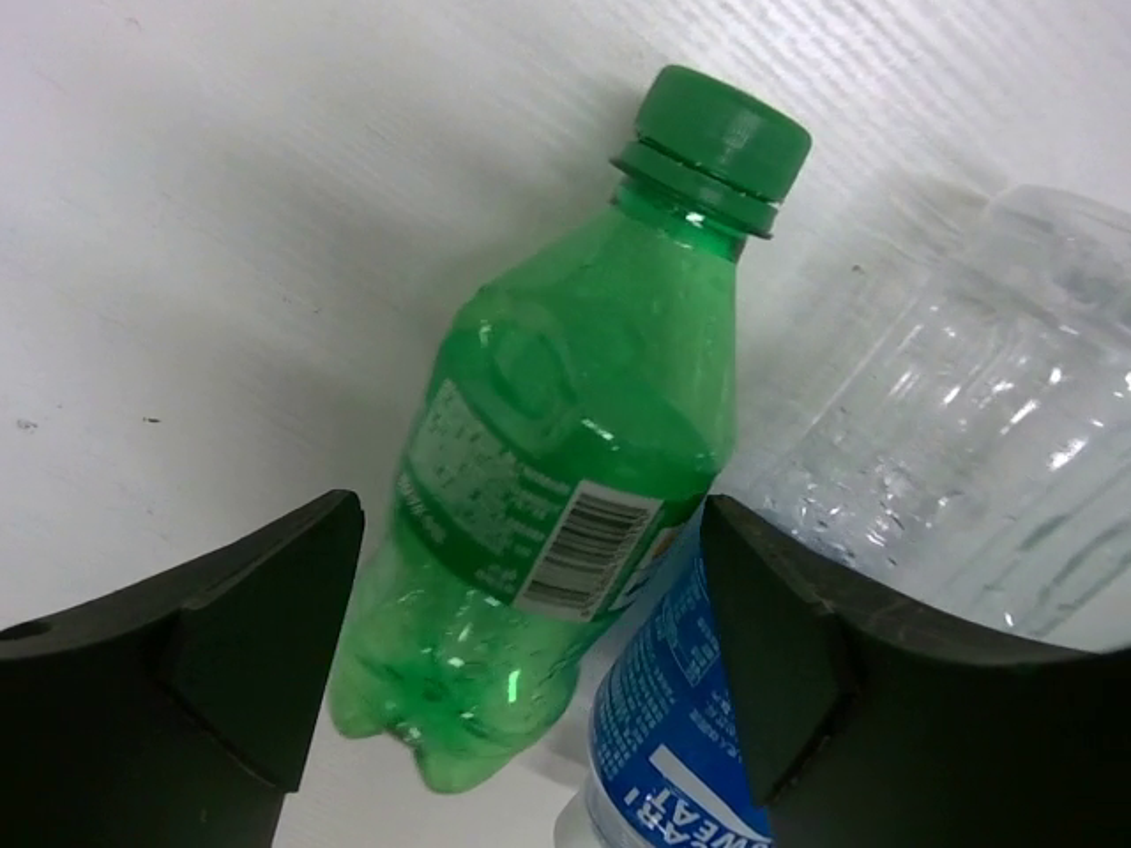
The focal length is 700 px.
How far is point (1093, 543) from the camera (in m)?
0.19
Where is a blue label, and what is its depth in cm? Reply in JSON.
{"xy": [661, 732], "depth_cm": 16.0}
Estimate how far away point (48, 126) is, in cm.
14.9
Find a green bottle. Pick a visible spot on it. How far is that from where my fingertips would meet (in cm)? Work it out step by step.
Where the fingertips would meet: at (527, 508), depth: about 14.9 cm
Green bottle: at (571, 437), depth: about 11.4 cm
Forward = object depth - fingertip depth = 11.4 - 14.9 = -3.5 cm
Right of the fingertips: about 0.8 cm
Down from the fingertips: about -1.6 cm
Straight-line distance = sqrt(forward^2 + right^2 + down^2) = sqrt((-3.5)^2 + 0.8^2 + (-1.6)^2) = 3.9 cm
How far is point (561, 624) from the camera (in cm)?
13.1
